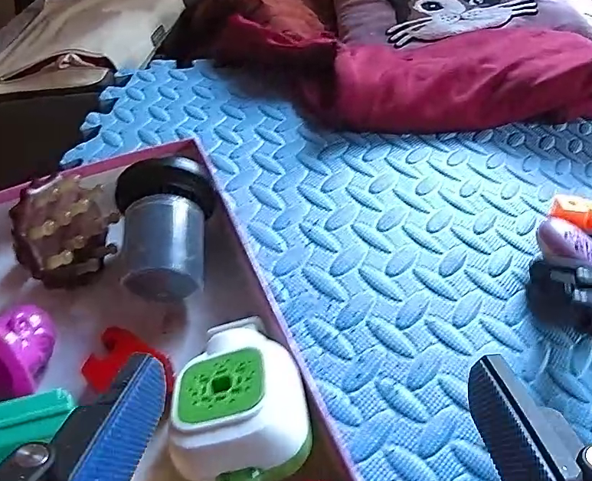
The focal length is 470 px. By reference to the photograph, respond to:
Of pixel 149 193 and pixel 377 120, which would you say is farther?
pixel 377 120

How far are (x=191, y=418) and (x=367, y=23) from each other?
0.711 m

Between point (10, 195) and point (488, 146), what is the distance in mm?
360

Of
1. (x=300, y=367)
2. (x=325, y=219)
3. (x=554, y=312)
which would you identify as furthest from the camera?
(x=325, y=219)

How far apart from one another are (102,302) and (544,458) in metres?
0.229

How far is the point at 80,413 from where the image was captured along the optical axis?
87 millimetres

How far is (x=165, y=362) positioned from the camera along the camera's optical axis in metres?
0.211

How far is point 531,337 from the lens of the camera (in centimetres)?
23.4

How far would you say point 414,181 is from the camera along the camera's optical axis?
0.322 metres

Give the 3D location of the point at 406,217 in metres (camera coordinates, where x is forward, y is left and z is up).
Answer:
(0.297, -0.071, 0.015)

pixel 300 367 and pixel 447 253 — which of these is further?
pixel 447 253

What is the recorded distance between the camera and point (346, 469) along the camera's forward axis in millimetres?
158

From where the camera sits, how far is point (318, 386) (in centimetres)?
21.7

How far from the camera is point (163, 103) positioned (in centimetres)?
39.1

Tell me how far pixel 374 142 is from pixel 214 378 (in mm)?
241

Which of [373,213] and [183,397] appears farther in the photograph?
[373,213]

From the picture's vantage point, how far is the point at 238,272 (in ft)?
0.818

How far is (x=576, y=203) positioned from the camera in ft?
0.910

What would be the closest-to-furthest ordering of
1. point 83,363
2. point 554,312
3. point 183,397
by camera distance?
point 183,397 → point 83,363 → point 554,312

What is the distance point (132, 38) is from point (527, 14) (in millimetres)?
572

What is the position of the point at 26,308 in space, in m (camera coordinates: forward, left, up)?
(0.205, 0.134, -0.034)

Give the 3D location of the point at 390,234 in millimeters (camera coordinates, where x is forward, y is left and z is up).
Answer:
(286, -58, 3)

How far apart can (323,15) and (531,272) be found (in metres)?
0.686
